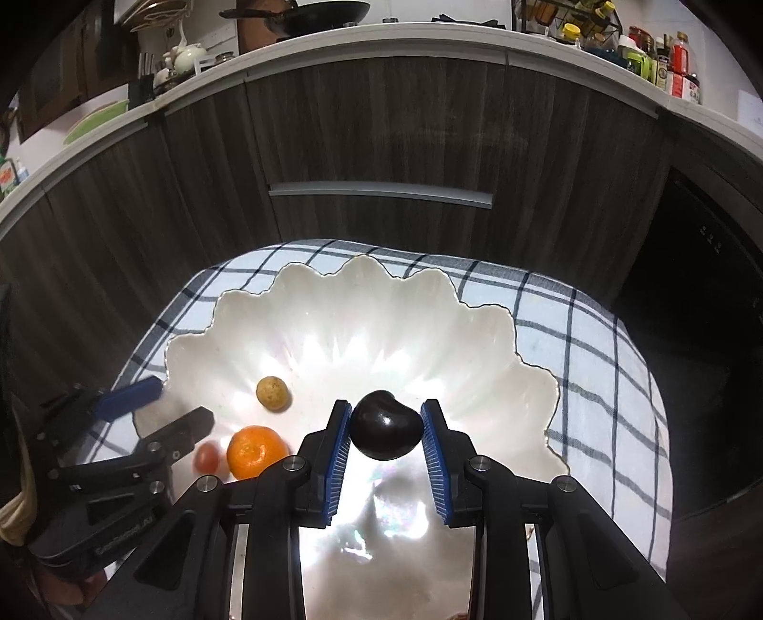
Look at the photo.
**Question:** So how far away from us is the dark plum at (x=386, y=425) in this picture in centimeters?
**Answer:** 10.5

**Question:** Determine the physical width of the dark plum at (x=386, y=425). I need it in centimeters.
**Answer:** 2.8

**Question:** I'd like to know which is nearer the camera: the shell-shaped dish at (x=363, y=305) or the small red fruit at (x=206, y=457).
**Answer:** small red fruit

